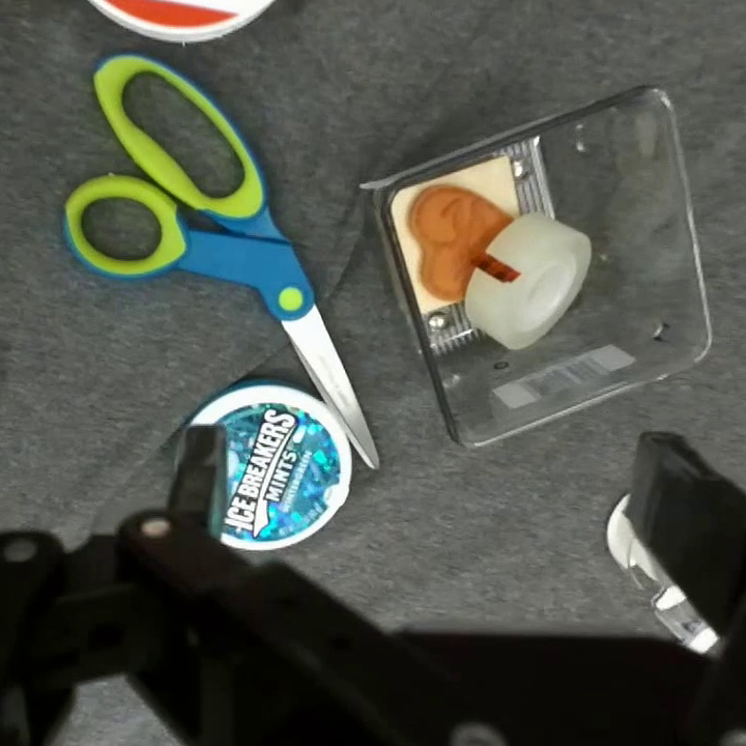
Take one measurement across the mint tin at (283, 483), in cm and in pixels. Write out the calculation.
Real size ≈ 7.6 cm
Opposite edges: (259, 381), (298, 541)
Size in the image = √((298 - 259)² + (541 - 381)²) = 165 px
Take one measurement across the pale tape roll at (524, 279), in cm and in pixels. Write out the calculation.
Real size ≈ 5.4 cm
Opposite edges: (495, 340), (559, 222)
Size in the image = √((559 - 495)² + (340 - 222)²) = 134 px
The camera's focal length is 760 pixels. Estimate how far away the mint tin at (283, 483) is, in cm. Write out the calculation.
Distance from the camera = focal length × real size / size in the image = 760 × 7.6 / 165 = 35.0 cm
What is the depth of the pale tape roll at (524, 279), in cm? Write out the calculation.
Distance from the camera = focal length × real size / size in the image = 760 × 5.4 / 134 = 30.6 cm
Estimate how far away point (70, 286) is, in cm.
32.3
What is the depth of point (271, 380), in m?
0.341
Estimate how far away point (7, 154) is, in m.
0.303
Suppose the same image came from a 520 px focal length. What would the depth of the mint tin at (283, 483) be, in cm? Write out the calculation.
Distance from the camera = focal length × real size / size in the image = 520 × 7.6 / 165 = 24.0 cm
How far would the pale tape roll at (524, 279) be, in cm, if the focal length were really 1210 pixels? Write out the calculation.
Distance from the camera = focal length × real size / size in the image = 1210 × 5.4 / 134 = 48.8 cm
